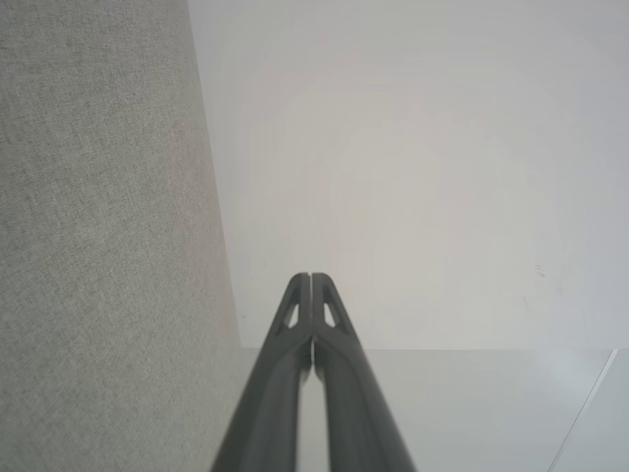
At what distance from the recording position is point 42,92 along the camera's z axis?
160 millimetres

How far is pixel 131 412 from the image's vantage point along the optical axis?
229mm

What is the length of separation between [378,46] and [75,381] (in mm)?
533

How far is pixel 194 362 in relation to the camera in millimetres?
339

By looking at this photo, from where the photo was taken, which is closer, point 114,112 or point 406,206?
point 114,112

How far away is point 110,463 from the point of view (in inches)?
8.33

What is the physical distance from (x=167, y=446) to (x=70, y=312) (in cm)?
17.3

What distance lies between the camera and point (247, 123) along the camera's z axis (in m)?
0.581

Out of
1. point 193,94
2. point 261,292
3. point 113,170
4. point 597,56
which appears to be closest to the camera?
point 113,170

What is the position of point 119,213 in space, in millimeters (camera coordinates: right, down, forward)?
(-127, -15, 218)

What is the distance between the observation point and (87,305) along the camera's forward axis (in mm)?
188

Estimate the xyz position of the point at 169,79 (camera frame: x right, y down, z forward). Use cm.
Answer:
(-13.1, -14.2, 29.9)

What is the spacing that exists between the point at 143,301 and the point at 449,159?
0.505 meters

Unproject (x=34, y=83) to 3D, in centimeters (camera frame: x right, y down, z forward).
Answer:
(-13.5, -7.4, 15.6)

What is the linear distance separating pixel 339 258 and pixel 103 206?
0.513 metres

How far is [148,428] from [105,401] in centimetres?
6.7

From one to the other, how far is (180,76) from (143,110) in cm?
9.9

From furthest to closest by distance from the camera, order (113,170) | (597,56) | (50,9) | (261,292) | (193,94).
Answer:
(261,292), (597,56), (193,94), (113,170), (50,9)

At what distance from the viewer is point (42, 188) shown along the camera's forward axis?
160mm

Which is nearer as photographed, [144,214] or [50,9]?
[50,9]

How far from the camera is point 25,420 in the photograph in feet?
0.496

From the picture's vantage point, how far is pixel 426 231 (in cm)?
62.6

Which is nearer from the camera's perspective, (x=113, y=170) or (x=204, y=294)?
(x=113, y=170)
